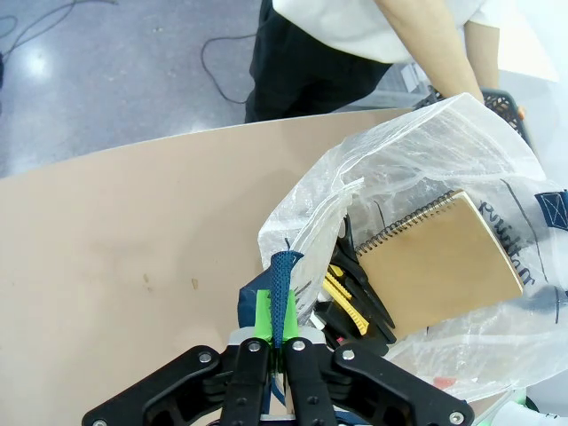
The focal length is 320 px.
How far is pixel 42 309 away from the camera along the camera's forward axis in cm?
30.7

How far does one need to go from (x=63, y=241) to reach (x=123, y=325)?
0.127 meters

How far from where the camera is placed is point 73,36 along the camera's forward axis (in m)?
1.215

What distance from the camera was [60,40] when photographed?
1.194 meters

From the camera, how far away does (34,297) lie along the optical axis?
0.306 m

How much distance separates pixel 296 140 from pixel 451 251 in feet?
0.827

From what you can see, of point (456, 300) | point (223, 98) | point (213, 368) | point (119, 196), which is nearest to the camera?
point (213, 368)

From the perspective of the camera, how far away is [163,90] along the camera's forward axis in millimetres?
1291

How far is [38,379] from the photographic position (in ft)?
0.934

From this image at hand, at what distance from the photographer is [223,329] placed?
364 millimetres

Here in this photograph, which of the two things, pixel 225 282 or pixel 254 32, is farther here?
pixel 254 32

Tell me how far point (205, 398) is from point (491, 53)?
685 millimetres

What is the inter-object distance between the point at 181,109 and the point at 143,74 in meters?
0.272

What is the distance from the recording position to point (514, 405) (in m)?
0.613

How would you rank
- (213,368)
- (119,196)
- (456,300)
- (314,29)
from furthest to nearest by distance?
(314,29)
(119,196)
(456,300)
(213,368)

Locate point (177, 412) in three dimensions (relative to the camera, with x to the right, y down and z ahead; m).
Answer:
(-0.034, 0.063, 0.086)

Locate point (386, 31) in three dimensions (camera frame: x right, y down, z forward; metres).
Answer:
(0.162, -0.294, 0.434)

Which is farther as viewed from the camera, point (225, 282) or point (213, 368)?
point (225, 282)

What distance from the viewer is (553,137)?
1056mm

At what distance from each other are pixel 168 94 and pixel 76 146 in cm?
46.4

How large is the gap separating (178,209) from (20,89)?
150.4cm

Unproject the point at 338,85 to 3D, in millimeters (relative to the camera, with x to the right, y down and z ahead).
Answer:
(114, -275, 630)

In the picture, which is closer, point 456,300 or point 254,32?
point 456,300
